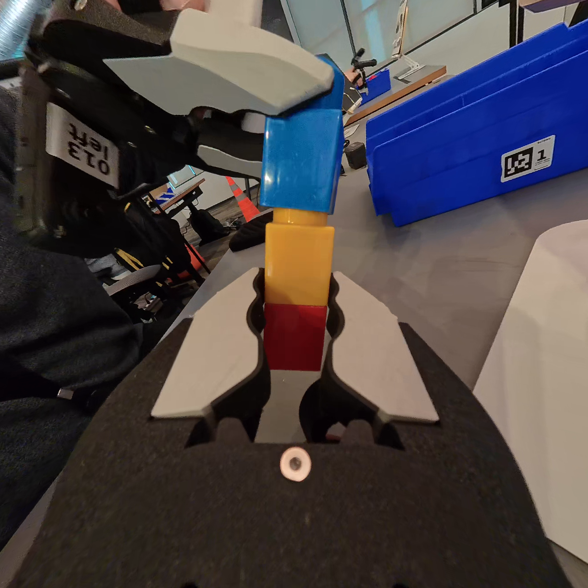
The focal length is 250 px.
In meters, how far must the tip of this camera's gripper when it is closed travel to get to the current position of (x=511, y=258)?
0.192

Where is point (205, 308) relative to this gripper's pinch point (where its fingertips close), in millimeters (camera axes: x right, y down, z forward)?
(-35, 16, -47)

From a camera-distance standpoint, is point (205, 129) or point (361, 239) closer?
point (205, 129)

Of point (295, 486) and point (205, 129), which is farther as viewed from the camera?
point (205, 129)

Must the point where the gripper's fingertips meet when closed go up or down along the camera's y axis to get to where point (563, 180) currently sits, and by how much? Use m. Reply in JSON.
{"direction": "up", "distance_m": 0.103}

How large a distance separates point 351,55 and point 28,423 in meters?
5.275

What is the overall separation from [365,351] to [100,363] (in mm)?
372

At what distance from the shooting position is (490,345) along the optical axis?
16.1 centimetres

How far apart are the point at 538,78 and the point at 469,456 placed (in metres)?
0.305

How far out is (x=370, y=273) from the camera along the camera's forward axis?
274 mm

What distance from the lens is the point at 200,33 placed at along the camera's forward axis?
8.5cm

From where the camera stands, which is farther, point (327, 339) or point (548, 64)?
point (548, 64)

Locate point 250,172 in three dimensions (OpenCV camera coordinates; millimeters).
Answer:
(-28, -78, 159)

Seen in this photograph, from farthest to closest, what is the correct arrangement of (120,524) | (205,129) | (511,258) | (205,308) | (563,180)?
(563,180) > (511,258) > (205,129) > (205,308) > (120,524)

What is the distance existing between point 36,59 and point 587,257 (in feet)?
1.120

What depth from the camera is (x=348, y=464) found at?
49mm

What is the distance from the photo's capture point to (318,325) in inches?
4.84

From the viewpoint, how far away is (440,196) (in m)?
0.282

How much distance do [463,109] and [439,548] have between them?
0.304 metres

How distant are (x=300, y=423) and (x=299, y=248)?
0.424 feet

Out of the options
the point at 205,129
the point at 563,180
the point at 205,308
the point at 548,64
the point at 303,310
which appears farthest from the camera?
the point at 548,64

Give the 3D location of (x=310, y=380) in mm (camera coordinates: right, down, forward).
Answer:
(14, 71, 203)

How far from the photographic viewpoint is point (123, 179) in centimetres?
31.2

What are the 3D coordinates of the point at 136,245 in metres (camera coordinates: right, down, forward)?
(-0.954, -0.295, 1.491)

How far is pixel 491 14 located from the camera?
125.24 inches

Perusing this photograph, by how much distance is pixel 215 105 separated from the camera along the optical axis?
0.105 meters

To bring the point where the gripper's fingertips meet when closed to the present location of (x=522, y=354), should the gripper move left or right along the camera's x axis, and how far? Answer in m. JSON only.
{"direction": "right", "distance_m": 0.135}
